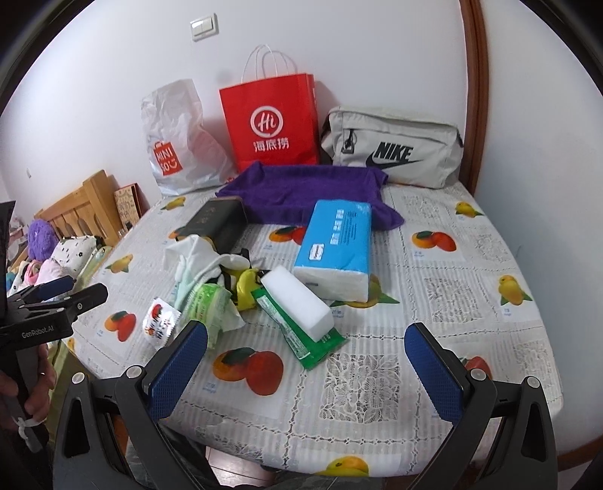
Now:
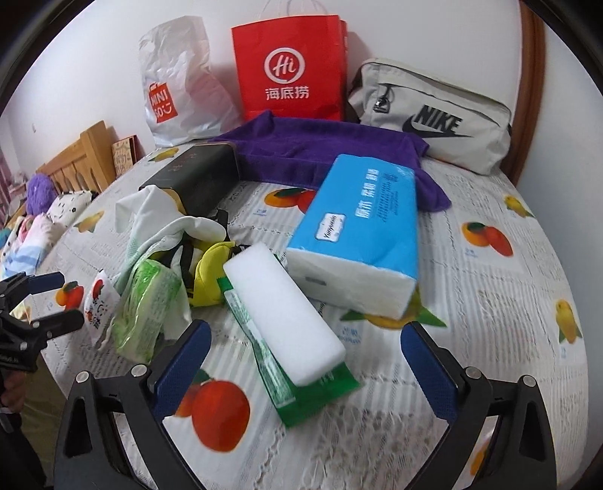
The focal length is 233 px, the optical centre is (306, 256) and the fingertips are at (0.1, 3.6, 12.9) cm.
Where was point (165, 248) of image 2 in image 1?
[215, 276]
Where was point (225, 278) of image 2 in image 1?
[261, 290]
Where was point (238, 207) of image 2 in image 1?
[251, 245]
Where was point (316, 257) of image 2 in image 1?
[311, 270]
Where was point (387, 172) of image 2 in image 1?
[350, 210]
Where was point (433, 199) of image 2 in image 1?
[389, 221]
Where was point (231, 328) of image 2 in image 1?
[264, 320]
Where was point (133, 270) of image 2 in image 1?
[193, 292]
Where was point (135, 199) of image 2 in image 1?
[182, 245]
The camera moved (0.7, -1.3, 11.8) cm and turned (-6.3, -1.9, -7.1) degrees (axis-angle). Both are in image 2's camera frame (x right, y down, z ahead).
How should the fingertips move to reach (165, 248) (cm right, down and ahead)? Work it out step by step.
Same point in image 1: (215, 276)
Lens distortion: too large to triangulate
Depth ≈ 16.6 cm
Right of the camera ≈ -11.6 cm
Down from the camera ≈ -0.6 cm
From the fingertips = (right, down, depth) - fingertips = (-11.6, -0.6, 16.6) - (0.1, 3.6, 12.9) = (-11.7, -4.2, 3.7) cm
Is that point where the fingertips would close? no
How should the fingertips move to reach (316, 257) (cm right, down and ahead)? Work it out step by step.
Same point in image 1: (311, 270)
Lens distortion: too large to triangulate
Depth ≈ 14.5 cm
Right of the camera = (x - centre x) × depth / focal length = (316 - 306) × 14.5 / 233 = 0.6 cm
Down from the camera = (y - centre y) × depth / focal length = (257 - 256) × 14.5 / 233 = 0.1 cm
From the fingertips = (right, down, depth) - fingertips = (0.6, 0.1, 14.5) - (0.1, 3.6, 12.9) = (0.5, -3.5, 1.6) cm
Is that point where the fingertips would close? no
